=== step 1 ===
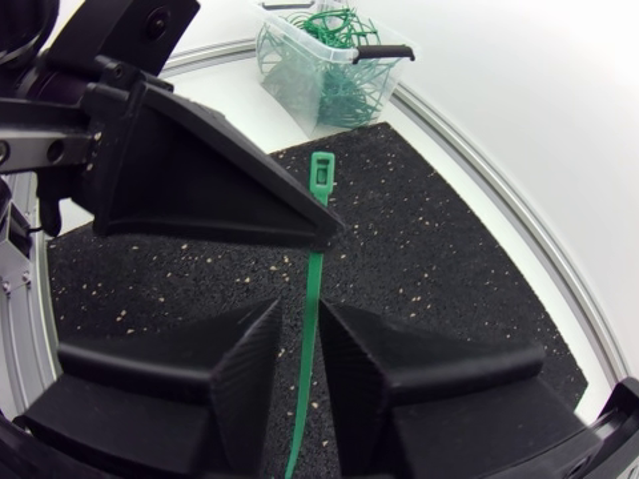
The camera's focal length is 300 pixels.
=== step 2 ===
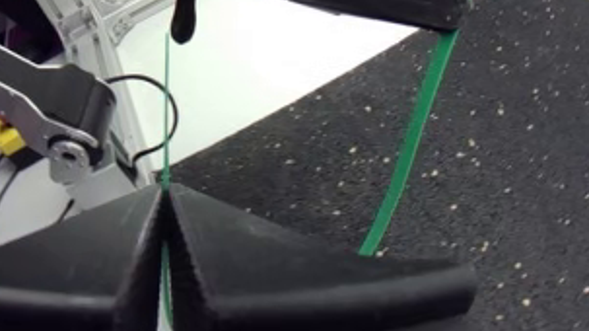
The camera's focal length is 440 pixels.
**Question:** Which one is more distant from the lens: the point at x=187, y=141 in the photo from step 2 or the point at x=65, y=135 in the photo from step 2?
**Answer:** point at x=187, y=141 in the photo from step 2

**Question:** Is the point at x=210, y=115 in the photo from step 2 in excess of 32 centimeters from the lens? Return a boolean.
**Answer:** true

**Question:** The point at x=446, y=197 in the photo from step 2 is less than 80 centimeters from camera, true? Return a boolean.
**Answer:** true

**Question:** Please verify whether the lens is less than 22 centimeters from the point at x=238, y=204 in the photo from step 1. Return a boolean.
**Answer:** true

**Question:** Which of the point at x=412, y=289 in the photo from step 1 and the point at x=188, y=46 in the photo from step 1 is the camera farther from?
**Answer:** point at x=188, y=46 in the photo from step 1

